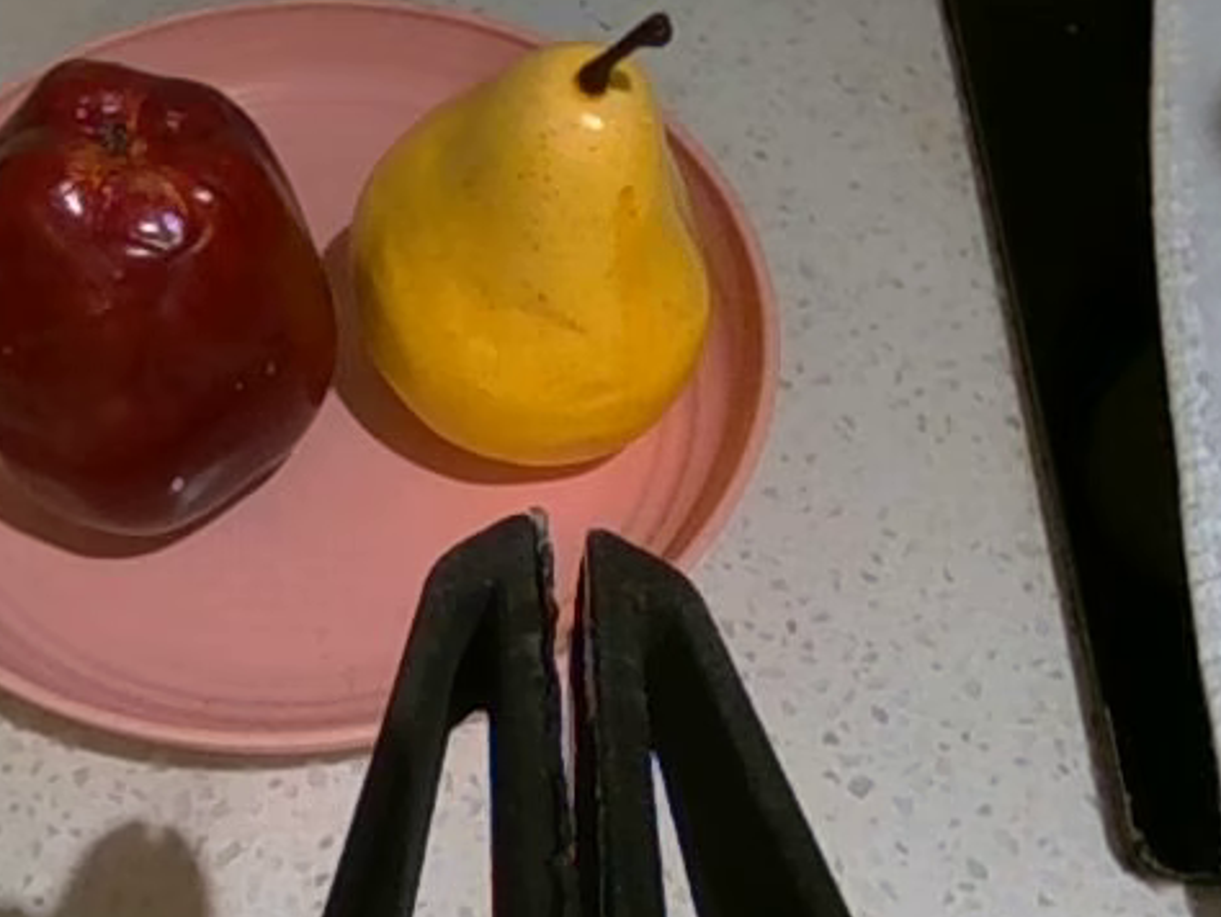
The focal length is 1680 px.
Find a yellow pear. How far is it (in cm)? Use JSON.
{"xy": [529, 269], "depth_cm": 31.3}
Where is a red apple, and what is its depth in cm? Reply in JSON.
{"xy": [127, 282], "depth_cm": 28.0}
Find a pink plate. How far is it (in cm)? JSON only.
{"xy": [207, 642], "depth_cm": 33.0}
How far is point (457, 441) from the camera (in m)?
0.339
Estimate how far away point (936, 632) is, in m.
0.322
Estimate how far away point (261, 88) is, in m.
0.397
